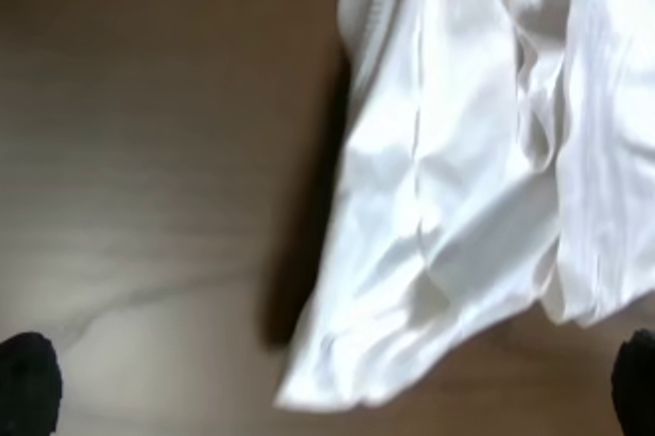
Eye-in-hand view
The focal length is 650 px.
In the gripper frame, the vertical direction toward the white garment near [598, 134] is down.
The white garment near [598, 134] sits 0.208 m from the gripper's fingertips.
